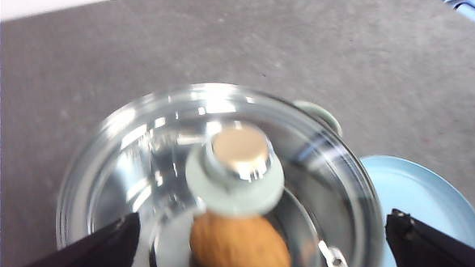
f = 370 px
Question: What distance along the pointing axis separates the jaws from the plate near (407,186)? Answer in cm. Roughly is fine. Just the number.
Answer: 34

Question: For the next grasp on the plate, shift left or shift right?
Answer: right

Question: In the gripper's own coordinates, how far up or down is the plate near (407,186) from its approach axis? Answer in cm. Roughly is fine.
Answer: down: 15

